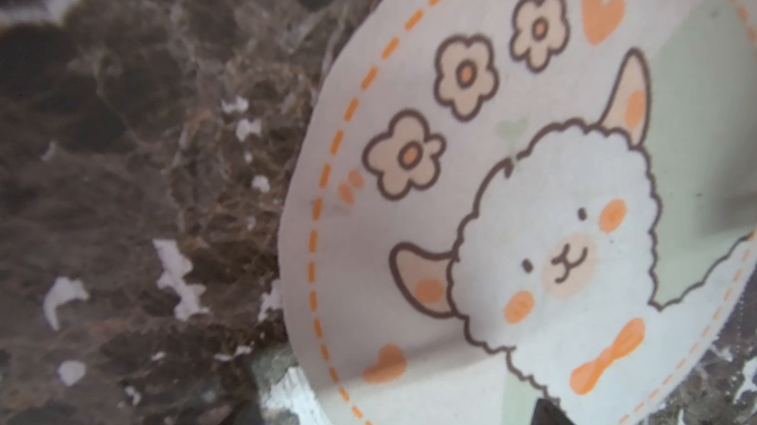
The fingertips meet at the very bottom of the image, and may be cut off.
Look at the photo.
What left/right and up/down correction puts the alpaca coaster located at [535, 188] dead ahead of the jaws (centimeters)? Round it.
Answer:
4 centimeters right; 5 centimeters up
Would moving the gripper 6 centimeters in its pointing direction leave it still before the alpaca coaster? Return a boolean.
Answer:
false
